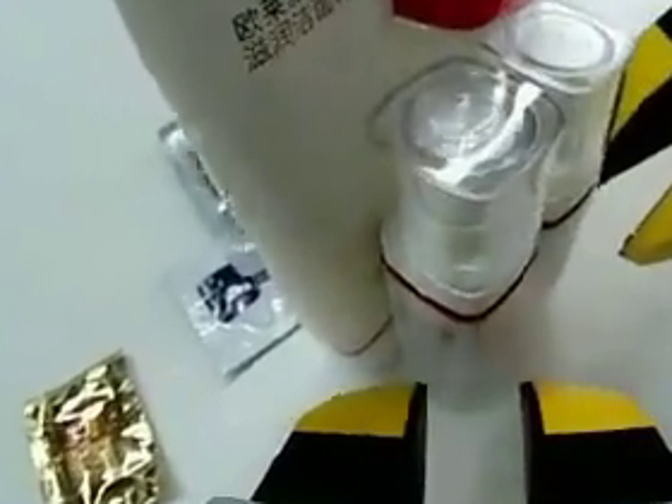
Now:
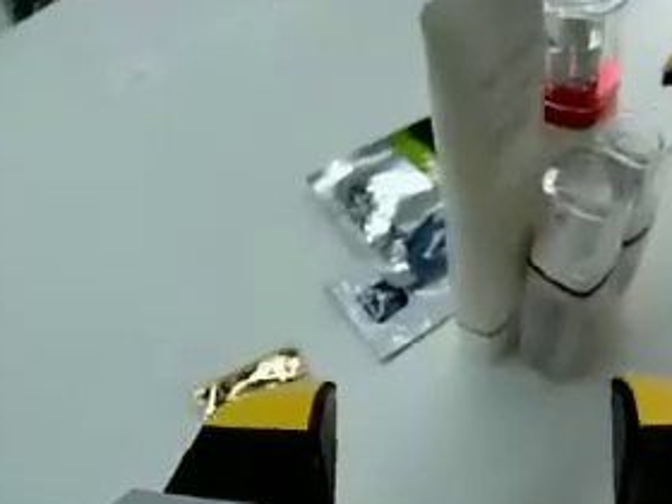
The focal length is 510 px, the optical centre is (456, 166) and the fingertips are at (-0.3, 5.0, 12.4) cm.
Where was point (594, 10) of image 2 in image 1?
out of view
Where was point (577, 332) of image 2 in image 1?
[473, 346]
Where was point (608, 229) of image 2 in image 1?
[502, 211]
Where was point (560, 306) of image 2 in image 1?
[441, 320]
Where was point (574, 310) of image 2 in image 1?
[463, 328]
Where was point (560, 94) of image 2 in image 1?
out of view
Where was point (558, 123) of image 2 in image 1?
[425, 19]
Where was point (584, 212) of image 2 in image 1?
[461, 189]
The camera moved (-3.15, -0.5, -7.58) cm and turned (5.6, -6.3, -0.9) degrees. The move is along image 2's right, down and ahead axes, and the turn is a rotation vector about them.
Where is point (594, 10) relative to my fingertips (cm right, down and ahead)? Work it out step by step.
In image 1: out of view, so can't triangulate
Estimated depth ~ 16.3 cm
Right of the camera ~ 4.7 cm
Down from the camera ~ -5.3 cm
Offset = (right, down, depth) - fingertips = (4.7, -5.3, 16.3) - (-0.3, 5.0, 12.4) = (5.0, -10.3, 3.9) cm
Would closing now pinch that exact spot? no
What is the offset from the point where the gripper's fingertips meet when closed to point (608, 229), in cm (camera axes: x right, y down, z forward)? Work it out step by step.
In image 1: (502, 211)
Lens distortion: too large to triangulate
Estimated depth ~ 15.8 cm
Right of the camera ~ 4.9 cm
Down from the camera ~ 2.0 cm
Offset = (right, down, depth) - fingertips = (4.9, 2.0, 15.8) - (-0.3, 5.0, 12.4) = (5.2, -3.0, 3.4) cm
Would closing now pinch that exact spot? no
